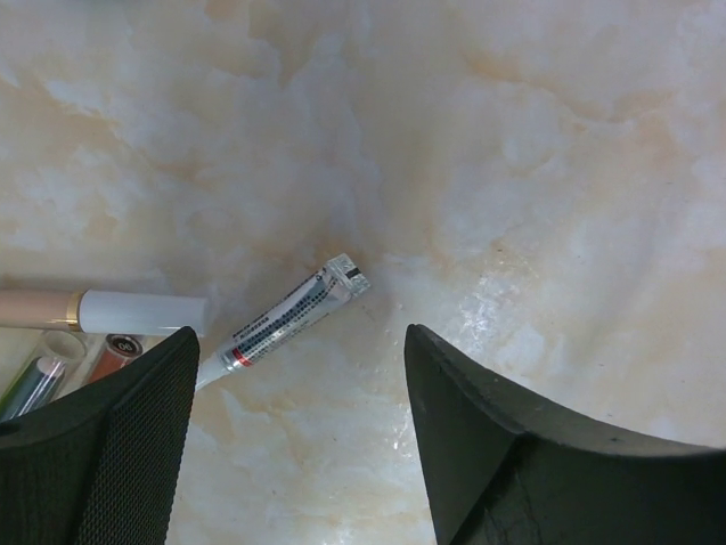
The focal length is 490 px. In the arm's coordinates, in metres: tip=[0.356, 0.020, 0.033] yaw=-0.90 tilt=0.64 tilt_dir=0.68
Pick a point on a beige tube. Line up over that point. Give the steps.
Beige tube: pixel (25, 308)
Spot straight below the gripper: (301, 328)
Offset right in the image: about -0.089 m
Offset up in the image: about 0.005 m
Image right, in the arm's axes = (cos(yaw), sin(yaw)) = (cos(-0.90), sin(-0.90)) = (0.622, -0.783)
Image up, in the arm's axes = (-sin(yaw), cos(yaw)) = (0.783, 0.622)
Move = offset right * image right + offset up * image up = -0.089 * (0.622, -0.783) + 0.005 * (0.783, 0.622) = (-0.051, 0.073) m
Goal = tip + move = (0.356, 0.020) + (-0.051, 0.073) = (0.305, 0.093) m
Distance to move = sqrt((-0.051)^2 + 0.073^2) = 0.089 m
Lined up to begin with (within 0.02 m)? 0.089 >= 0.02, so no
